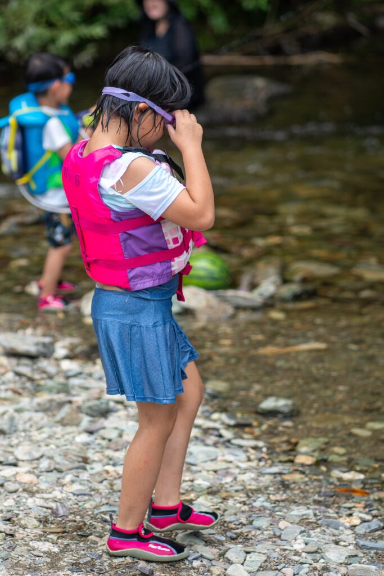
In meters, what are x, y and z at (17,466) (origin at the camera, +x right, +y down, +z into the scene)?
(-0.79, 0.80, 7.10)

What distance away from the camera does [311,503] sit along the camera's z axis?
270 inches

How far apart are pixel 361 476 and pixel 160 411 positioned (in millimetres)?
2072

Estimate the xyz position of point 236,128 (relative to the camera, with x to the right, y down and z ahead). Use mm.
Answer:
(712, -2523, 24937)

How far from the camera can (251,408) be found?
8719mm

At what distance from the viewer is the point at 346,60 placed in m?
29.8

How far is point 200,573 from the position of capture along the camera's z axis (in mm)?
5691

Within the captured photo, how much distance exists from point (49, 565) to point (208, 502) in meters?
1.37

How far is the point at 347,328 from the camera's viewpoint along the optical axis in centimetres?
1086

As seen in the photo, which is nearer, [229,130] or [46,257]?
[46,257]

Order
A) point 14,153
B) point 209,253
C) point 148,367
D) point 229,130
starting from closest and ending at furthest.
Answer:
point 148,367
point 14,153
point 209,253
point 229,130

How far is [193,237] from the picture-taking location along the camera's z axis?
18.8ft

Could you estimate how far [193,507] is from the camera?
6.71 meters

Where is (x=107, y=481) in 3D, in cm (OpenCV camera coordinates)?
(-38, 86, 700)

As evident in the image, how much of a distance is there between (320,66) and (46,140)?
19.6 m

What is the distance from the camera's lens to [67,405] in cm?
831

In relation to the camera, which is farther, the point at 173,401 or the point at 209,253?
the point at 209,253

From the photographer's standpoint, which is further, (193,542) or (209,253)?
(209,253)

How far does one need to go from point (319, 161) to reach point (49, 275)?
10351mm

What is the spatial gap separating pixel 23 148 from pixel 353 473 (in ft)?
14.1

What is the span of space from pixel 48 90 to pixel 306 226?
529cm

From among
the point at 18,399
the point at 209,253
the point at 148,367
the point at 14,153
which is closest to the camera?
the point at 148,367

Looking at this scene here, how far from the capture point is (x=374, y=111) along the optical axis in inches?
1022
